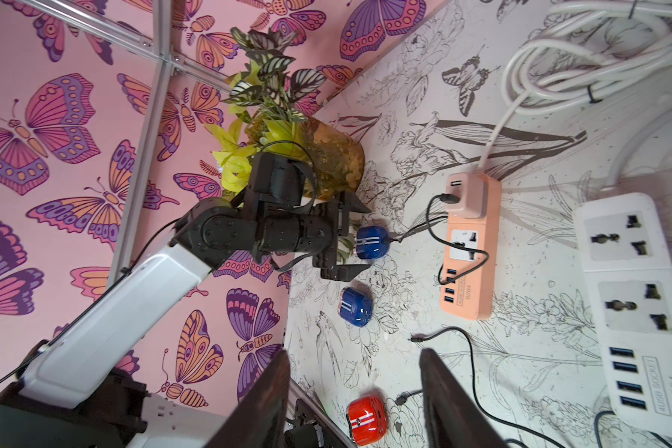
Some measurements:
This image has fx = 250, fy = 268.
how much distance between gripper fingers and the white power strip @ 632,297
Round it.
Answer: 23 centimeters
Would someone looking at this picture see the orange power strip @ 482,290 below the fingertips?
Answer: no
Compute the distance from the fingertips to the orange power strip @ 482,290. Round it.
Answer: 24 centimeters
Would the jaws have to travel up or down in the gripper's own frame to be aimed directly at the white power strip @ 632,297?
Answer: down
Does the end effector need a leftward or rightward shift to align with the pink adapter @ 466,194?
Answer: right
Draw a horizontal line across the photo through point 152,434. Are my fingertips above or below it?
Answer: above
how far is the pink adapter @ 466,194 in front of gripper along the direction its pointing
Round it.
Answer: 18 centimeters
